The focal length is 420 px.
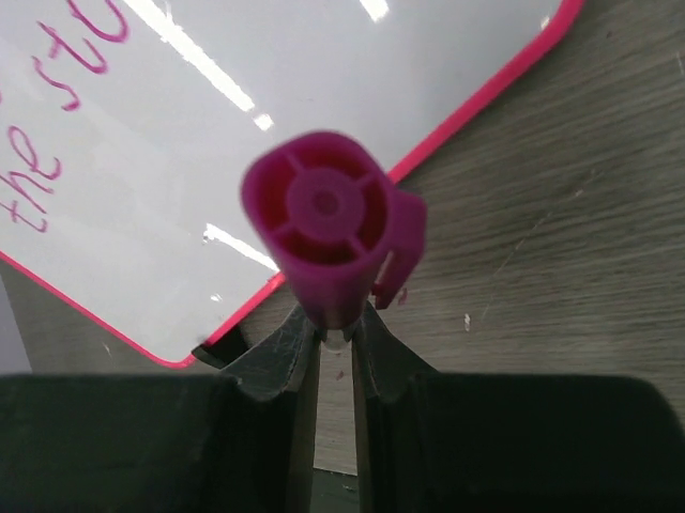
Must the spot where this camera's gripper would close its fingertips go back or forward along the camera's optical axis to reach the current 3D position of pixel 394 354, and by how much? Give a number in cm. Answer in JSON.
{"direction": "back", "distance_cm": 5.8}

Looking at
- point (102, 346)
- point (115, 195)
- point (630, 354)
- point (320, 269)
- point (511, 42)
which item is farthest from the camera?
point (102, 346)

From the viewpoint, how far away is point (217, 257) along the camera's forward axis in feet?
0.746

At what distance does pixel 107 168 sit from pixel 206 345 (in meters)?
0.132

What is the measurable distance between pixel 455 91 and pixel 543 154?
47 millimetres

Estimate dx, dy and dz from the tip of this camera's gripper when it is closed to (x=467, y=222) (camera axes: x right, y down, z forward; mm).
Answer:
(58, -33, 37)

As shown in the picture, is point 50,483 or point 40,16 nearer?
point 50,483

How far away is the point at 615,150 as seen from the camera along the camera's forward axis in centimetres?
14.8

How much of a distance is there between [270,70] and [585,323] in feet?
0.520

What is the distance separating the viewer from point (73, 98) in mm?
189

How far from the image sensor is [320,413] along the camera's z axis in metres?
0.271

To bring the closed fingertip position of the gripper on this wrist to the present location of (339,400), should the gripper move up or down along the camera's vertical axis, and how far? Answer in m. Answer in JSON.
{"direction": "down", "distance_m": 0.071}

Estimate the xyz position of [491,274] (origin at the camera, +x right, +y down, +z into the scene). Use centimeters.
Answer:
(6.5, 0.8, 18.5)

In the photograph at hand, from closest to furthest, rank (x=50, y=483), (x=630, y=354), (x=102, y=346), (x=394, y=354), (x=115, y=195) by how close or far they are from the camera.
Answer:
1. (x=50, y=483)
2. (x=394, y=354)
3. (x=630, y=354)
4. (x=115, y=195)
5. (x=102, y=346)

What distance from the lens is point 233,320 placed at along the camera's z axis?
25.8 centimetres

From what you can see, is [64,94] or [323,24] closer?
[323,24]

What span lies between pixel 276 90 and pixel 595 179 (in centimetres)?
12.5

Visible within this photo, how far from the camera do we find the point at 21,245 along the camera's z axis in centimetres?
27.4

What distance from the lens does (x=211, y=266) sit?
0.768 feet

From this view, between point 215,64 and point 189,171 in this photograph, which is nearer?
point 215,64

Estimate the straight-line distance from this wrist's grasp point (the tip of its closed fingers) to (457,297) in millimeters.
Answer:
74

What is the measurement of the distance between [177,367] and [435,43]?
28.3 cm

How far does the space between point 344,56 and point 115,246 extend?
0.593 ft

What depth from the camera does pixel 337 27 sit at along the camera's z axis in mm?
142

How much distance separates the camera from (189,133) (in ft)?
0.602

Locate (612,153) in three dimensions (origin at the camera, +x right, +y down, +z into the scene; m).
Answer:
(0.097, -0.037, 0.149)

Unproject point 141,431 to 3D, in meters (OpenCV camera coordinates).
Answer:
(-0.015, 0.013, 0.031)
